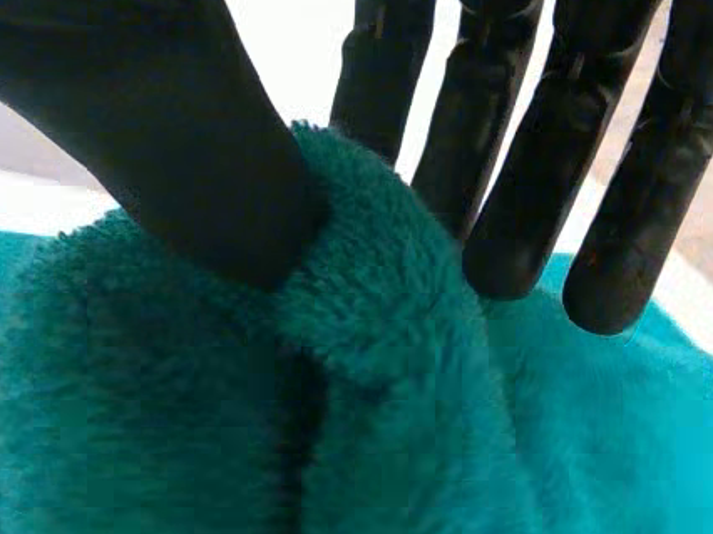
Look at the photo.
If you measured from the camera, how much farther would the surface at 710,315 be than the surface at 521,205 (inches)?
18 inches behind.
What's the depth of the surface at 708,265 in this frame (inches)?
The camera is 26 inches from the surface at 708,265.
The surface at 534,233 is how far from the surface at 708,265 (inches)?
The distance is about 25 inches.
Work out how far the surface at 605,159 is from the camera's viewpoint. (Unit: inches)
Approximately 31 inches.
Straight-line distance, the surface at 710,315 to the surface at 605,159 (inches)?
roughly 11 inches
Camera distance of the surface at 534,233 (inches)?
About 5 inches.
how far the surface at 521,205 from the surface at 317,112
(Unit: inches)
approx 20 inches
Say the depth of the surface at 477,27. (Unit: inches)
I'd estimate 6 inches.
